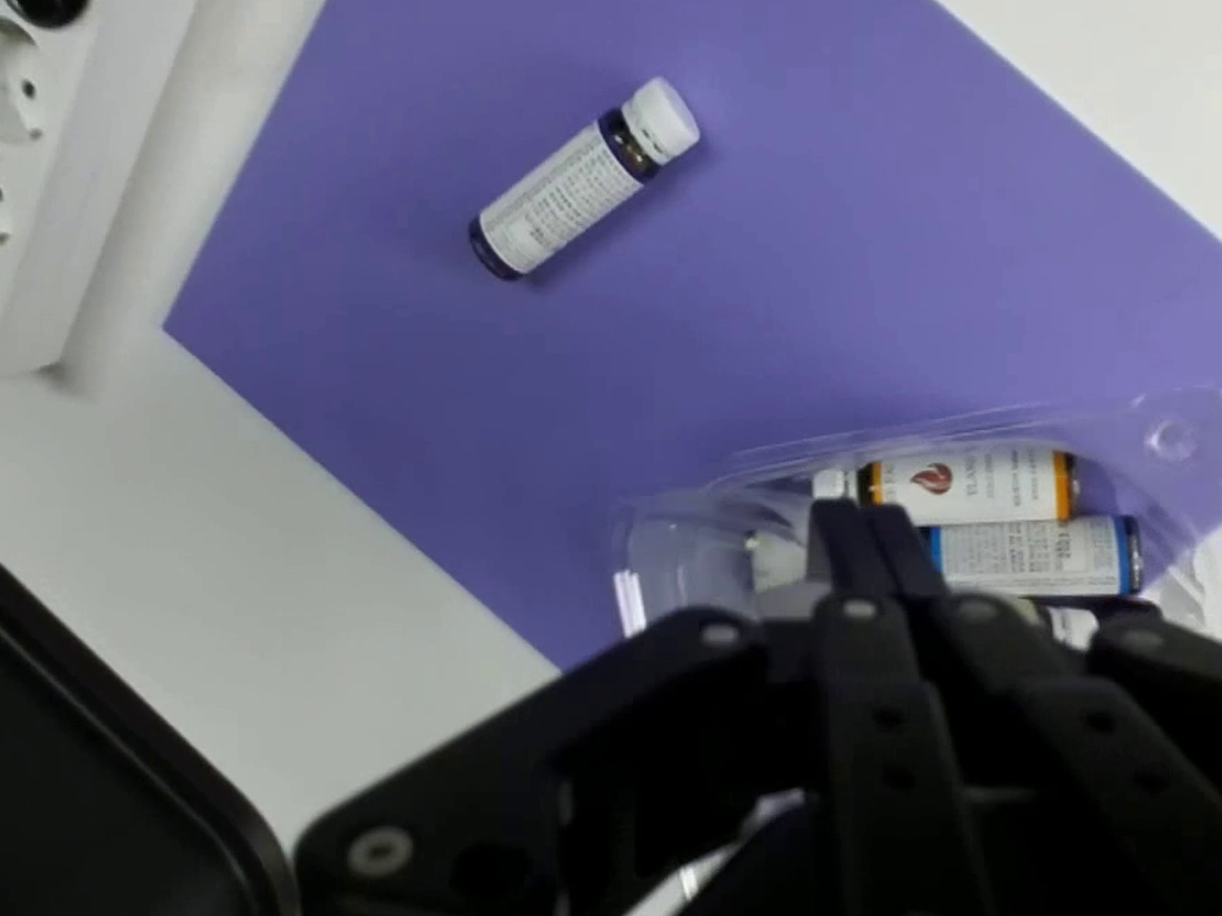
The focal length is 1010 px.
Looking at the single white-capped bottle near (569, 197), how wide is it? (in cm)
Close to 2.4 centimeters.
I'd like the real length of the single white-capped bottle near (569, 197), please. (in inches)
I'd put the single white-capped bottle near (569, 197) at 3.2 inches.
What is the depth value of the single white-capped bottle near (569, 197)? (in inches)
The single white-capped bottle near (569, 197) sits about 12.2 inches away.
